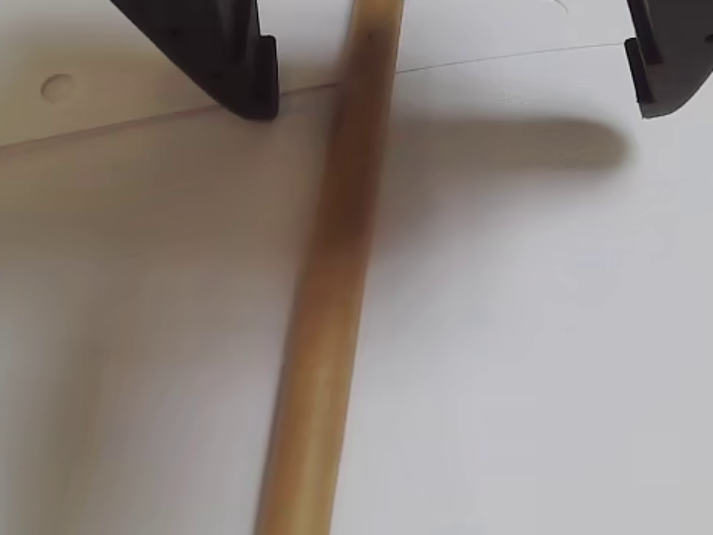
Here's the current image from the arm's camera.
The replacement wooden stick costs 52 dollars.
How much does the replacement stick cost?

The replacement stick costs 52 dollars.

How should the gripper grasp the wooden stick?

Close the jaws across its narrow width

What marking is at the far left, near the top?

A faint small circle

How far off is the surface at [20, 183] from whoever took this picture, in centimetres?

10.2

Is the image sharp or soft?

Somewhat soft and blurry

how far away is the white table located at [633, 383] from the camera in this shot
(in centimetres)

8.5

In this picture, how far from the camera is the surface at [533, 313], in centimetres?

8.9

